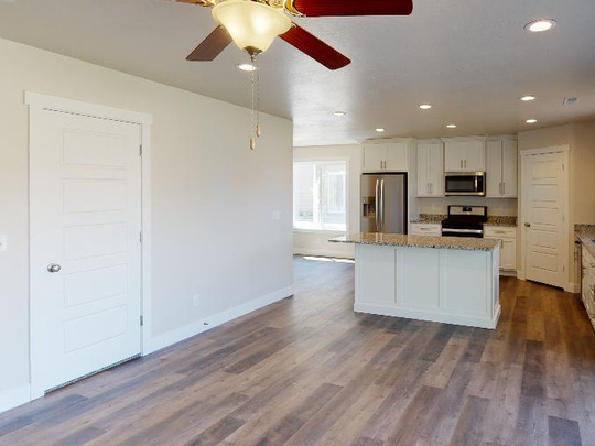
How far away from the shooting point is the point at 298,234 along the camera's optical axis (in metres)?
9.74

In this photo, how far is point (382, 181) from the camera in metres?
7.59

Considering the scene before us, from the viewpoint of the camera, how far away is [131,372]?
12.4ft

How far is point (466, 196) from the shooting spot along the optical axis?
23.9 feet

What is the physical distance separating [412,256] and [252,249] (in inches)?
76.0

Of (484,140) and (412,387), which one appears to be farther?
(484,140)

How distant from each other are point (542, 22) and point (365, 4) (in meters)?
1.42

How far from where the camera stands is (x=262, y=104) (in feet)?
16.1

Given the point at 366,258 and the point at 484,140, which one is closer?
the point at 366,258

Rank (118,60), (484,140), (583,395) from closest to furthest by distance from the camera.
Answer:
(583,395) < (118,60) < (484,140)

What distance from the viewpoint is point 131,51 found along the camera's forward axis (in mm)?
3312

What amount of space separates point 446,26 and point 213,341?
3.42 metres

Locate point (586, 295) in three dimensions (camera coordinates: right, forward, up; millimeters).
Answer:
(3262, 4263, -821)

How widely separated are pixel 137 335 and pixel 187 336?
21.6 inches

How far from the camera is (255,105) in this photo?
16.2 feet

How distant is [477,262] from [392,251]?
3.30 feet

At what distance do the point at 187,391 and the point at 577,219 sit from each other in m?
5.39

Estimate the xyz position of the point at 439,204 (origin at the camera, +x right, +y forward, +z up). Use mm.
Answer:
(2696, 7653, 351)

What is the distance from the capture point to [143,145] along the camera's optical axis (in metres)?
4.10

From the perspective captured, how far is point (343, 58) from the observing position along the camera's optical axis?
209 centimetres

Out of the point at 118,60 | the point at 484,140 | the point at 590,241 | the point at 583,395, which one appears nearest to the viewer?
the point at 583,395

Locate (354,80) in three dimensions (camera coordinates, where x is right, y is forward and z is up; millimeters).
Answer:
(530, 3726, 1239)

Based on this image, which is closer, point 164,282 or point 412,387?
point 412,387
